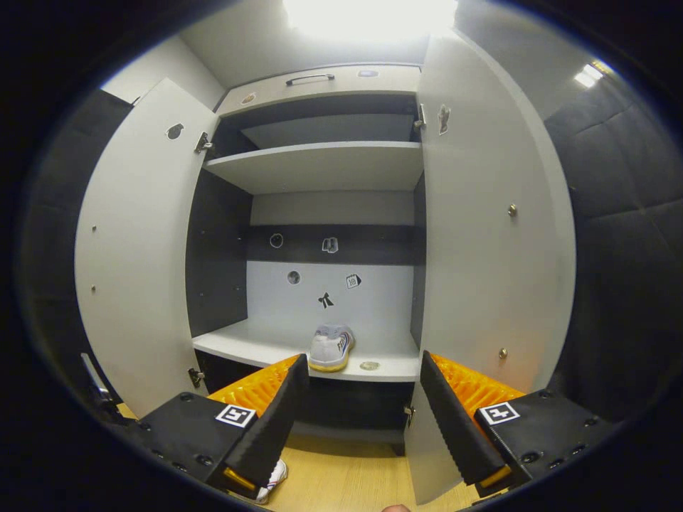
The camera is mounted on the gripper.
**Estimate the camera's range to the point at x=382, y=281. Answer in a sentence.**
The point at x=382, y=281 is at a depth of 59.3 cm.

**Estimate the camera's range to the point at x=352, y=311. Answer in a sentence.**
The point at x=352, y=311 is at a depth of 60.2 cm.

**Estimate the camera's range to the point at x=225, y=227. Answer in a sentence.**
The point at x=225, y=227 is at a depth of 52.7 cm.

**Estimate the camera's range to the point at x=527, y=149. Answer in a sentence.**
The point at x=527, y=149 is at a depth of 8.3 cm.

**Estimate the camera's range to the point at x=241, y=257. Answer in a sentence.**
The point at x=241, y=257 is at a depth of 61.8 cm.

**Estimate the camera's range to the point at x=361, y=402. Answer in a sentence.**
The point at x=361, y=402 is at a depth of 43.8 cm.

